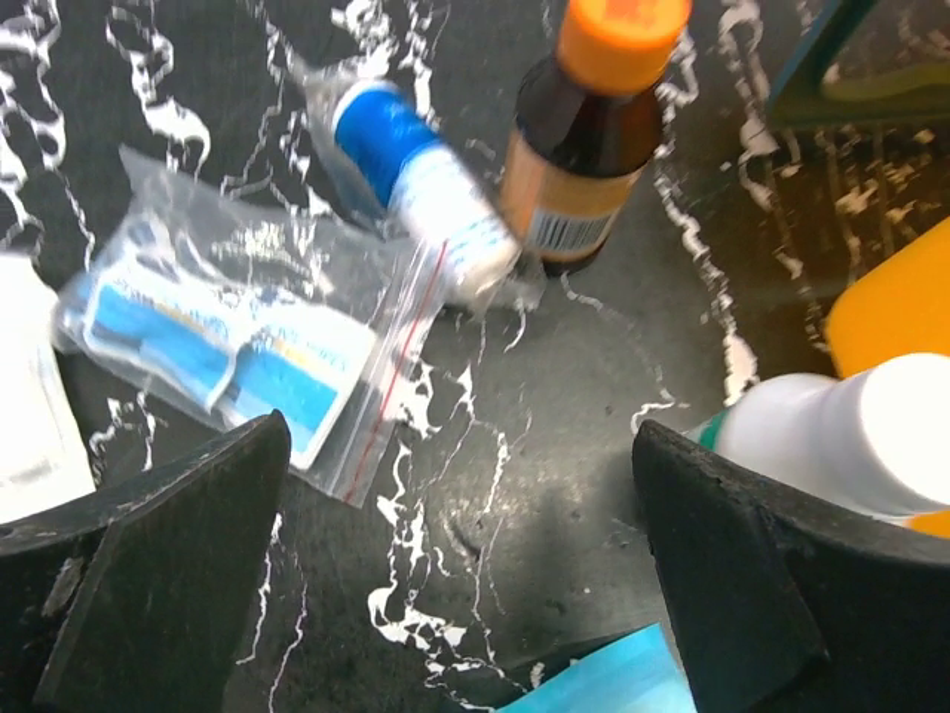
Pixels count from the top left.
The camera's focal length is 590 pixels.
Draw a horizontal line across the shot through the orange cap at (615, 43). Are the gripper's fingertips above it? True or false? false
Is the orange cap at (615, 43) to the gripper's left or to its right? right
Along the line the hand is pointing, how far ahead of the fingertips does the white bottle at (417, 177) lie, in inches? ~3.6in
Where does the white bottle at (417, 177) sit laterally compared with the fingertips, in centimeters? left: 1.5cm
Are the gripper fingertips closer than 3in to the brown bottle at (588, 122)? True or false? false
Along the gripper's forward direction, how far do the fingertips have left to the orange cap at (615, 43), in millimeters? ~62mm
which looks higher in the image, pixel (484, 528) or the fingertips the fingertips
